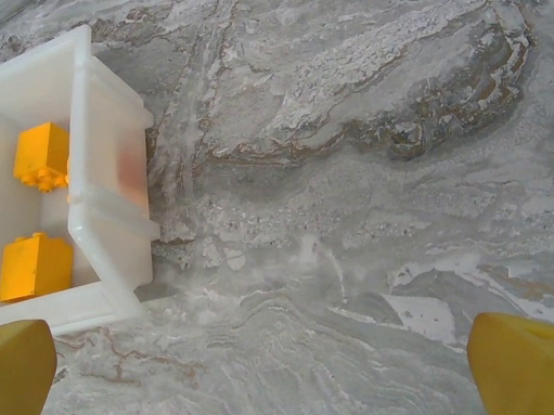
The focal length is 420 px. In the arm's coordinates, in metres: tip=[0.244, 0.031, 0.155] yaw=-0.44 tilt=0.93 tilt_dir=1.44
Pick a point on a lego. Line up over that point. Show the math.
Lego: at (37, 261)
Going straight down, the gripper lands at: (367, 353)
Offset right in the image: about -0.200 m
Offset up in the image: about 0.059 m
Image right, in the arm's axes = (cos(yaw), sin(yaw)) = (cos(-0.44), sin(-0.44)) = (0.905, -0.426)
Image up, in the arm's axes = (-sin(yaw), cos(yaw)) = (0.426, 0.905)
Move = offset right * image right + offset up * image up = -0.200 * (0.905, -0.426) + 0.059 * (0.426, 0.905) = (-0.156, 0.139) m
Target = tip + move = (0.244, 0.031) + (-0.156, 0.139) = (0.088, 0.170) m
Length of the move = sqrt((-0.156)^2 + 0.139^2) = 0.209 m
Lined up before the move (within 0.02 m)? 0.209 >= 0.02, so no
